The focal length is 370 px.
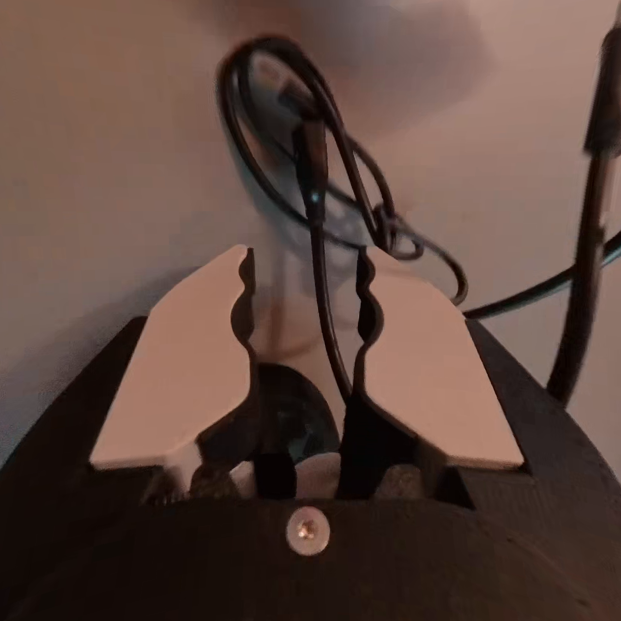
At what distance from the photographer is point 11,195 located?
0.400ft

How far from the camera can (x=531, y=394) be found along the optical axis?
3.02 inches

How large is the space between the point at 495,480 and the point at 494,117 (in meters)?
0.222

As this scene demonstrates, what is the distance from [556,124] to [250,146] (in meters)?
0.216

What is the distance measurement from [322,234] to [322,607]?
134mm

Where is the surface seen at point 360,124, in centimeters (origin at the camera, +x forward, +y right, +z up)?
(17.5, 2.5, 9.3)

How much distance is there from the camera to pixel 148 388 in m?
0.076

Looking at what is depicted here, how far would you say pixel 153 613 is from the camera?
0.046 m

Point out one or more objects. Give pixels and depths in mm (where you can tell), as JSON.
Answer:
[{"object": "thin black cable", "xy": [324, 292]}, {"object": "loose coil", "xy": [286, 138], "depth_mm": 159}]

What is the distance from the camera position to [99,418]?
7.1 centimetres

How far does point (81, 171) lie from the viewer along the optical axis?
0.423 feet

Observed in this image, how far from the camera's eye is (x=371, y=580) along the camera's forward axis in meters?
0.049

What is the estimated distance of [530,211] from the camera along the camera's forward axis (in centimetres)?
24.6

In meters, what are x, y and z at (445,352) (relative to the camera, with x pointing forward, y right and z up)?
(0.086, 0.030, -0.009)

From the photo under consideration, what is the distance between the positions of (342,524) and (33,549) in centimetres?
4.3
